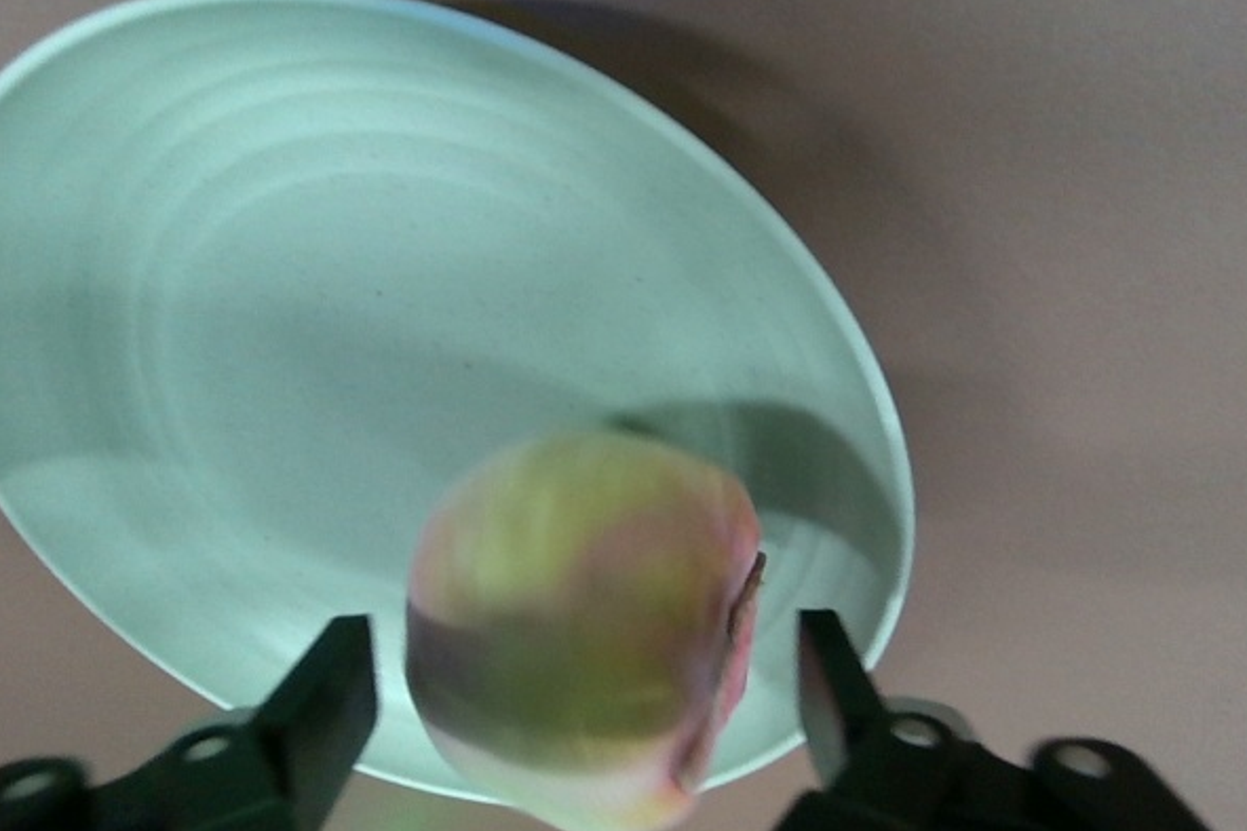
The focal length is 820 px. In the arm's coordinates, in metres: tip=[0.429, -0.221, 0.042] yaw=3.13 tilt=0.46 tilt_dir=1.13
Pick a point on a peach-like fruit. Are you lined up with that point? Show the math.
Peach-like fruit: pixel (585, 629)
Spot straight below the gripper: (588, 665)
Error right in the image ~ 0.005 m
Error up in the image ~ 0.029 m
Image right, in the arm's axes = (cos(yaw), sin(yaw)) = (cos(3.13), sin(3.13)) = (-1.000, 0.012)
Image up, in the arm's axes = (-sin(yaw), cos(yaw)) = (-0.012, -1.000)
Move = error right * image right + error up * image up = 0.005 * (-1.000, 0.012) + 0.029 * (-0.012, -1.000) = (-0.005, -0.029) m
Goal = tip + move = (0.429, -0.221) + (-0.005, -0.029) = (0.424, -0.250) m
Length of the move = sqrt((-0.005)**2 + (-0.029)**2) = 0.029 m
Lined up (within 0.02 m)? 0.029 >= 0.02, so no
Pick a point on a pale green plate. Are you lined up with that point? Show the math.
Pale green plate: pixel (279, 279)
Spot straight below the gripper: (588, 665)
Error right in the image ~ -0.082 m
Error up in the image ~ 0.059 m
Image right, in the arm's axes = (cos(yaw), sin(yaw)) = (cos(3.13), sin(3.13)) = (-1.000, 0.012)
Image up, in the arm's axes = (-sin(yaw), cos(yaw)) = (-0.012, -1.000)
Move = error right * image right + error up * image up = -0.082 * (-1.000, 0.012) + 0.059 * (-0.012, -1.000) = (0.081, -0.060) m
Goal = tip + move = (0.429, -0.221) + (0.081, -0.060) = (0.510, -0.281) m
Length of the move = sqrt(0.081**2 + (-0.060)**2) = 0.101 m
Lined up (within 0.02 m)? 0.101 >= 0.02, so no
